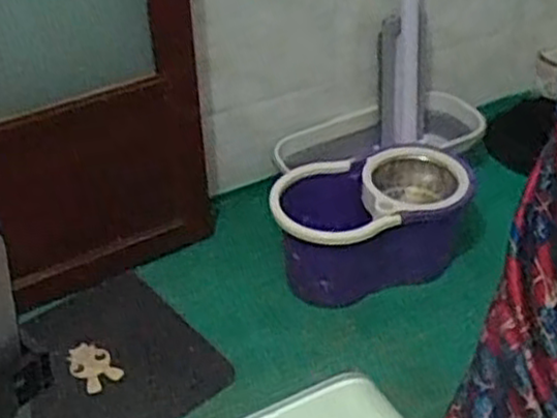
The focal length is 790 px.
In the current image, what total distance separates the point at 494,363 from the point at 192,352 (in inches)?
55.33

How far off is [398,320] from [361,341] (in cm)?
10.2

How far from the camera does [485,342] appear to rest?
0.31m

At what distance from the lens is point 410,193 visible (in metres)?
1.81

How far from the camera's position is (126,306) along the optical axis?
5.537 ft

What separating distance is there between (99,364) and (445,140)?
3.555 ft

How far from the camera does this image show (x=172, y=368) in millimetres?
1620

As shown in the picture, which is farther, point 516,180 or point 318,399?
point 516,180

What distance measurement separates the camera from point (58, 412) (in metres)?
1.48

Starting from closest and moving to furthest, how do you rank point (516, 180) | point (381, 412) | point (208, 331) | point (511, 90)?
point (381, 412)
point (208, 331)
point (516, 180)
point (511, 90)

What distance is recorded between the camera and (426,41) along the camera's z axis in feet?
7.45

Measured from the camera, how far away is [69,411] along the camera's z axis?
149.7 centimetres

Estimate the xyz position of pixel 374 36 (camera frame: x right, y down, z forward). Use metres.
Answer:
(0.259, -0.464, 2.124)

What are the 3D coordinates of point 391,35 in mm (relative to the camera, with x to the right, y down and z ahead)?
(316, -485, 2206)

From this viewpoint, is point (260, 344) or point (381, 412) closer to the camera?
point (381, 412)

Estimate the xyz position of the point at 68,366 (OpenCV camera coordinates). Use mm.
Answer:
(-423, 318, 1588)

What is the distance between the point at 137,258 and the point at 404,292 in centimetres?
62.7

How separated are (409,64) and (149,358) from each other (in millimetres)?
1195

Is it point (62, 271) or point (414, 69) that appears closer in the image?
point (62, 271)

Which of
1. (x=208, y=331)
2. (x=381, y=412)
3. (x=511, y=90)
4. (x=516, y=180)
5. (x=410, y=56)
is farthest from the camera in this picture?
(x=511, y=90)

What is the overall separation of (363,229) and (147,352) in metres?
0.52

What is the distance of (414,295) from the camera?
1.82 m

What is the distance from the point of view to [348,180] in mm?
1816
